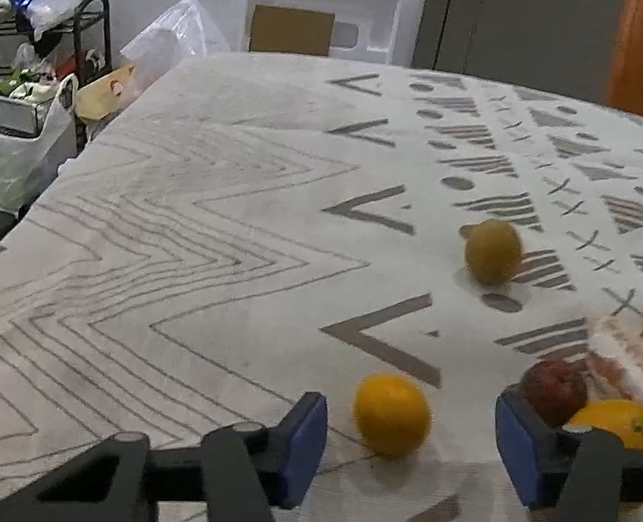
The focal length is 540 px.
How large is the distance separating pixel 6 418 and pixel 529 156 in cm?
31.4

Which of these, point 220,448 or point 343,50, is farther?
point 343,50

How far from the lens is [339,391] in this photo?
179 mm

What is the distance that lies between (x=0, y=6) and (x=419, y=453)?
1835 mm

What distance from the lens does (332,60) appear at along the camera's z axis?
0.428 metres

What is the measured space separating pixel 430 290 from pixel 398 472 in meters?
0.082

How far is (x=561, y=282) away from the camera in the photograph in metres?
0.229

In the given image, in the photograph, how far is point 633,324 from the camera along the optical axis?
0.212 meters

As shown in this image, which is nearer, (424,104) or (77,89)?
(424,104)

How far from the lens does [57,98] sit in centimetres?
131.8

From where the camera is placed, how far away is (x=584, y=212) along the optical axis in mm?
273

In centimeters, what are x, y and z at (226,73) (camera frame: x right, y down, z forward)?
(-7.5, -14.0, 39.0)

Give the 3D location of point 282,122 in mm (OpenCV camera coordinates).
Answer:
(-26, -86, 331)

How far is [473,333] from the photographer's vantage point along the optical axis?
0.200 m

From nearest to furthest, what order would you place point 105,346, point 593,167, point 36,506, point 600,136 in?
point 36,506 < point 105,346 < point 593,167 < point 600,136

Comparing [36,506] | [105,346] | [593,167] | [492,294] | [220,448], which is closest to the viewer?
[36,506]

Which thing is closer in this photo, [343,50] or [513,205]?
[513,205]

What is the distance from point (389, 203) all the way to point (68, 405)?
0.575 ft

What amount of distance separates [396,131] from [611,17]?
150.1 centimetres

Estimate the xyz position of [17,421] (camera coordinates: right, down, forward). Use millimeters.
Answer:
(-105, 52, 157)

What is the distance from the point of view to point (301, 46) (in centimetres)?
153.2

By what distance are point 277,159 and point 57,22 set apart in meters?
1.511

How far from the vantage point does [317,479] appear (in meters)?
0.154
